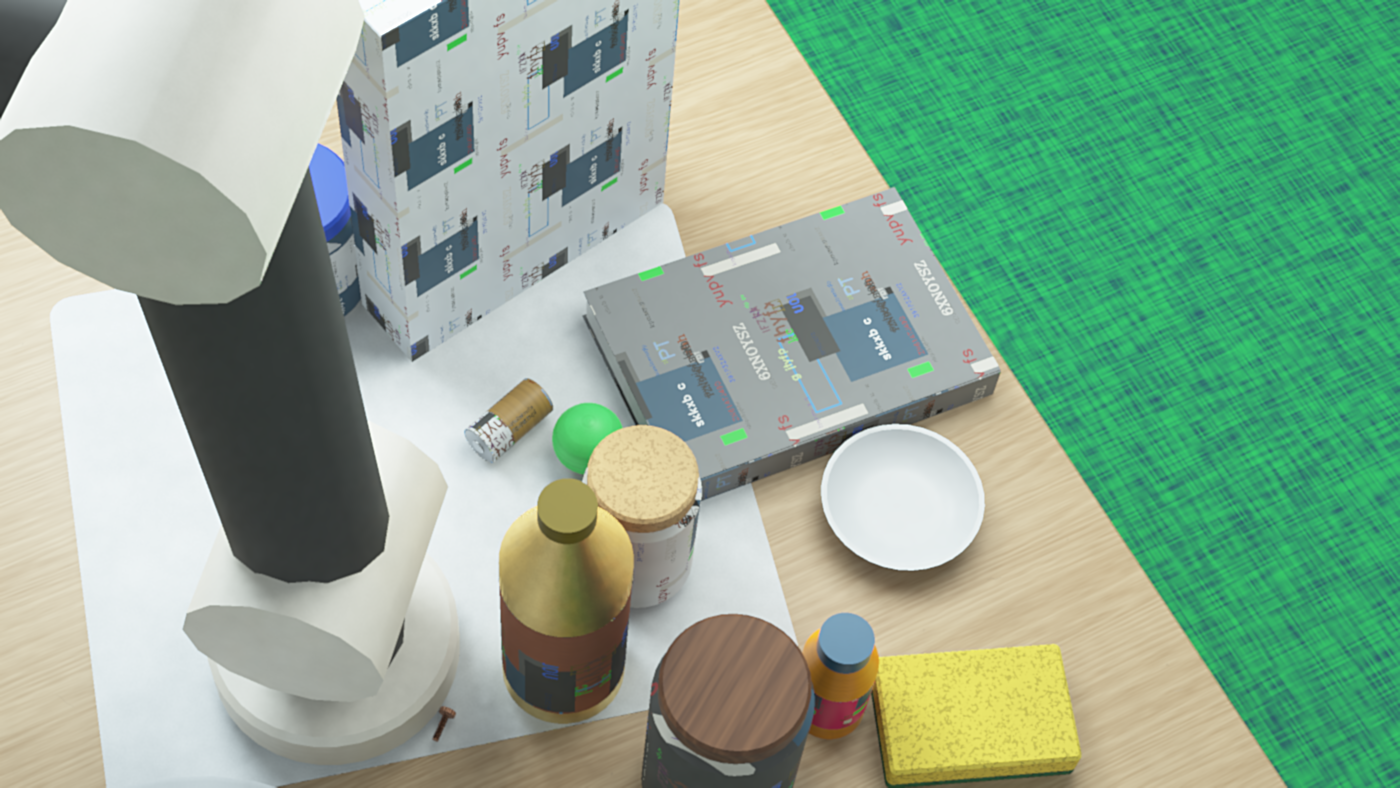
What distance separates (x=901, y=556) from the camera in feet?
4.265

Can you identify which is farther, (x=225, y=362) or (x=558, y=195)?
(x=558, y=195)

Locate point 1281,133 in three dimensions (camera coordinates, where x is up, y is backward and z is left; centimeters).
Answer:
(29.6, -251.6, -66.1)

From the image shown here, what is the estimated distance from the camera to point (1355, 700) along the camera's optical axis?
2167mm

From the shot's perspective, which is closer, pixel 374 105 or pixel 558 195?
pixel 374 105

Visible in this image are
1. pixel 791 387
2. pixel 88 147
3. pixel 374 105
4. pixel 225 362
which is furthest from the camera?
pixel 791 387

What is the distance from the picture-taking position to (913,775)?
121.8cm

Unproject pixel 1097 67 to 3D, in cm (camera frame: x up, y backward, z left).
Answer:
(37.6, -254.8, -45.8)

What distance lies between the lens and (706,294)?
1.357m

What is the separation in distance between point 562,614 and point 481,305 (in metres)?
0.299

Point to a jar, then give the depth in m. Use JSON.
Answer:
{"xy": [650, 505], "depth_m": 1.190}

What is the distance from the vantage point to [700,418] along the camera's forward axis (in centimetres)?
131.3

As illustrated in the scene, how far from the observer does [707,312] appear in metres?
1.351

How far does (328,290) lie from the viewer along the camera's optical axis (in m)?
0.925

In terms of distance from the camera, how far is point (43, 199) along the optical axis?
79.7 cm

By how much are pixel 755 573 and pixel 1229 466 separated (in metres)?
1.122

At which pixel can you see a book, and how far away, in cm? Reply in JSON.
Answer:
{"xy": [791, 341], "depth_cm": 134.4}

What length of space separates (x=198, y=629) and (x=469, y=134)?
30.3 cm

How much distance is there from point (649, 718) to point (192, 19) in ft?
1.604
